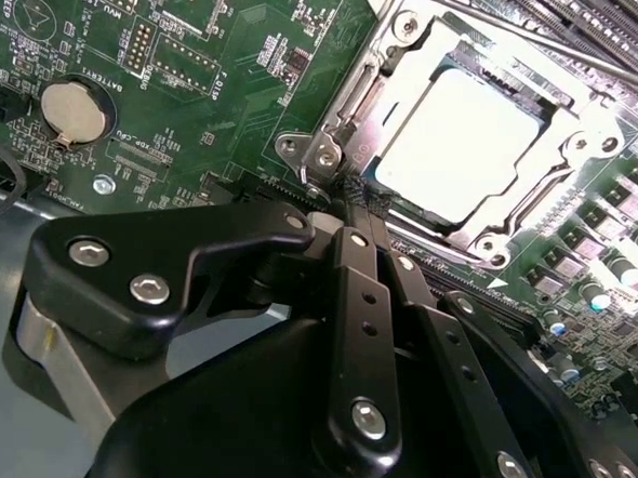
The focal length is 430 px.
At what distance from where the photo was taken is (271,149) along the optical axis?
148mm

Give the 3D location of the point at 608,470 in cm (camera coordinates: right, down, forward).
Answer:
(5.3, 4.3, 7.7)

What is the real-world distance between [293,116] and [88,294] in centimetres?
9.4

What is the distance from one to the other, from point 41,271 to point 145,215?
0.079ft

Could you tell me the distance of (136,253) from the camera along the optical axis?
0.078 m

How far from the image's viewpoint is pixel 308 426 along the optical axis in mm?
66

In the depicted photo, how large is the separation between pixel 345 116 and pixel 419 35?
1.23 inches

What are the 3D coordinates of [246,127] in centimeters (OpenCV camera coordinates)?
(-2.4, -3.8, 14.4)

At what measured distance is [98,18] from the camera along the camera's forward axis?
12.8 centimetres

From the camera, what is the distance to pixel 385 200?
0.499ft

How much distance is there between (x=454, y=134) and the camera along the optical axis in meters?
0.135

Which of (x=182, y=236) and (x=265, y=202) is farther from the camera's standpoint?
(x=265, y=202)

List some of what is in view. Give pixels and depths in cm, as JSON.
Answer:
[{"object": "silvery cpu cover", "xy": [567, 110], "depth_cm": 13.2}]

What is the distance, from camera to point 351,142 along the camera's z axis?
139 mm

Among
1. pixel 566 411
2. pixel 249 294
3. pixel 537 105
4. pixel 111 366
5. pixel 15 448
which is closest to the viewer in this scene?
pixel 111 366

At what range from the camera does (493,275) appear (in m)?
0.175

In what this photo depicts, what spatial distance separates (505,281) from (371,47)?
0.109m

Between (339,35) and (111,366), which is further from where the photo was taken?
(339,35)
